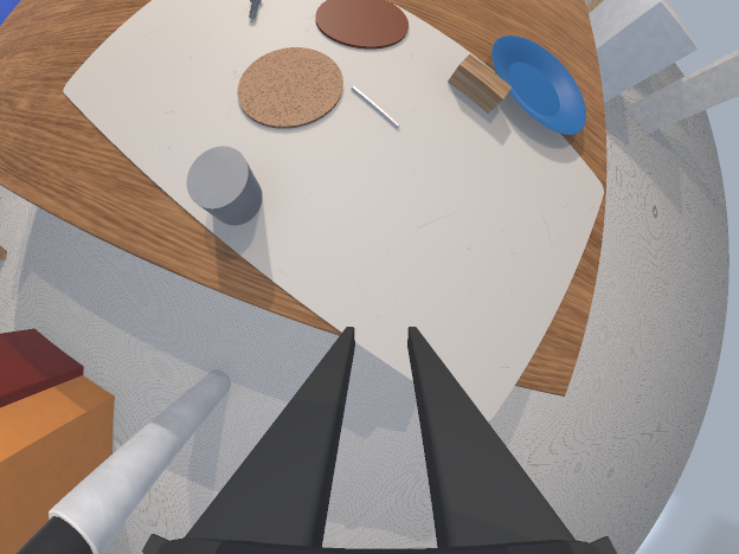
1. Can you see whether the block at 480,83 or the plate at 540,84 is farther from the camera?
the plate
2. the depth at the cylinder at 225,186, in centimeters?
approx. 16.4 cm
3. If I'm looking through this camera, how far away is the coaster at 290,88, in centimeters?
approx. 21.9 cm
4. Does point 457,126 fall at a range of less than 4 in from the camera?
no
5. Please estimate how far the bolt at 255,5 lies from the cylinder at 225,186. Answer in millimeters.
approx. 239 mm
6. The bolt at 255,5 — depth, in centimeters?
approx. 20.9 cm
